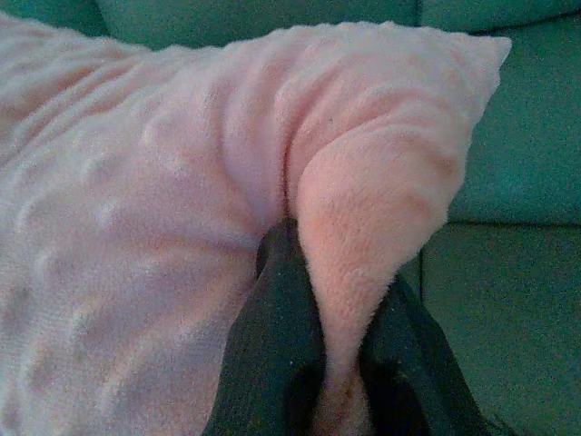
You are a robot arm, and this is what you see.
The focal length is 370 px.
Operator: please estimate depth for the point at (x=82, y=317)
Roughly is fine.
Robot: 0.08 m
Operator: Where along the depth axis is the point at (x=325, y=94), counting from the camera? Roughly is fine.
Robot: 0.10 m
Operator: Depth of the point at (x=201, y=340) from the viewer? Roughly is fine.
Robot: 0.08 m
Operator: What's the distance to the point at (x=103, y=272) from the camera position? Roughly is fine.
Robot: 0.09 m
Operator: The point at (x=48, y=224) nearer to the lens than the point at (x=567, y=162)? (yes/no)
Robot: yes
